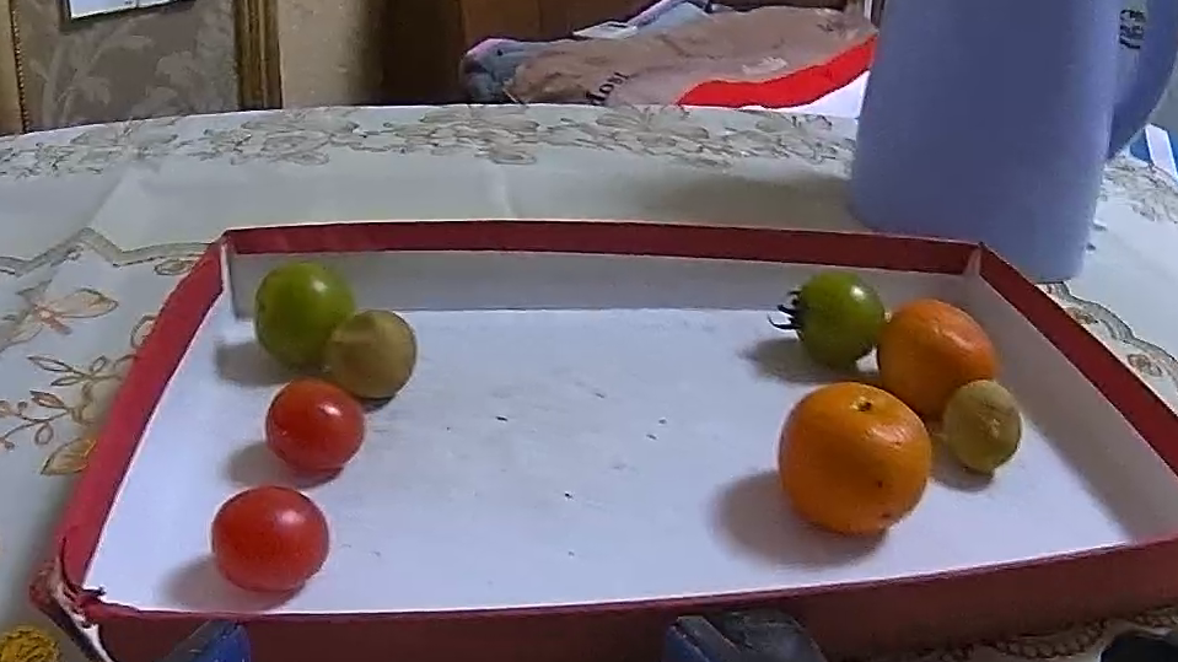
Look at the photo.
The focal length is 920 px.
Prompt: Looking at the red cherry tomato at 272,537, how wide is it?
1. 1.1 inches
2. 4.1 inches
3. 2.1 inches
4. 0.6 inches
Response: 1

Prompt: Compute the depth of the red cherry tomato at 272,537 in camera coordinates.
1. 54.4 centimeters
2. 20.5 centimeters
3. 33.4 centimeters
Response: 2

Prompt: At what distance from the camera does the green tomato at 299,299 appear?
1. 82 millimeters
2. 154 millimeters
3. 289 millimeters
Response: 3

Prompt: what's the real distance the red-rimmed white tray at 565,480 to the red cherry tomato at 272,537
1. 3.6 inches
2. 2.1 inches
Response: 1

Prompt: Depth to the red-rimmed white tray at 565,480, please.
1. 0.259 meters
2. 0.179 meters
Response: 1

